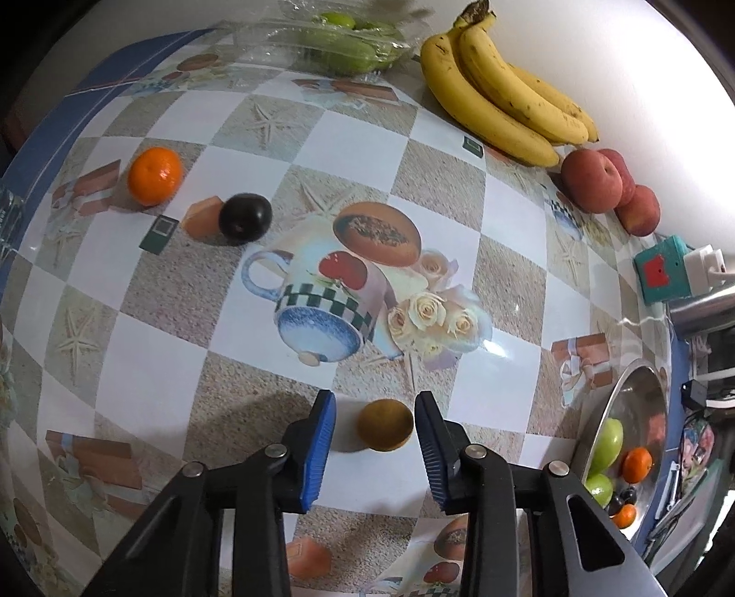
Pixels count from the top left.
> The dark plum at (245, 216) — depth?
[1] 24.7 cm
[2] 50.7 cm
[3] 12.1 cm
[3] 12.1 cm
> Estimate the distance that separates the dark plum at (245, 216) and pixel (565, 134).
[1] 54.8 cm
[2] 13.8 cm
[3] 6.9 cm
[4] 27.5 cm
[4] 27.5 cm
> farther from camera: pixel (521, 518) or pixel (408, 562)?
[1] pixel (408, 562)
[2] pixel (521, 518)
[2] pixel (521, 518)
